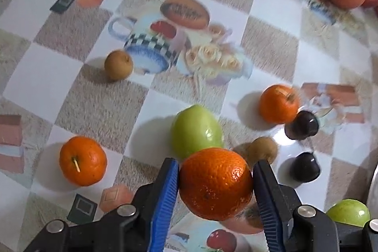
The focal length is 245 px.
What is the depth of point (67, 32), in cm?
19.7
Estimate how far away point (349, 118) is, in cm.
25.6
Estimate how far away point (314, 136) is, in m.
0.235
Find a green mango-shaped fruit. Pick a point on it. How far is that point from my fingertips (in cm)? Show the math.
Where the fingertips would meet: at (212, 163), depth ≈ 13.1 cm
Green mango-shaped fruit: at (196, 134), depth ≈ 16.6 cm
Ahead = object depth − fingertip depth = 16.6 − 13.1 = 3.5 cm
Right of the fingertips ≈ -1.1 cm
Down from the fingertips ≈ -1.1 cm
Total distance = √(ahead² + right² + down²) = √(3.5² + (-1.1)² + (-1.1)²) = 3.8 cm
